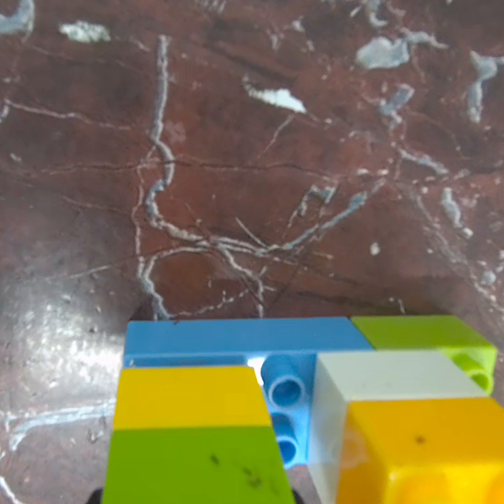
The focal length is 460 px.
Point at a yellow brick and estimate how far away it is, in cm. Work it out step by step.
Location: (164, 397)
Endpoints: (117, 399), (263, 396)
Size in pixels = √((263 - 117)² + (399 - 396)²) = 146 px
Real size ≈ 3.1 cm
Depth = focal length × real size / size in pixels = 460 × 3.1 / 146 = 9.8 cm
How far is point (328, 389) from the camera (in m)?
0.11
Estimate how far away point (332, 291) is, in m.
0.13
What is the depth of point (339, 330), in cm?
12.6
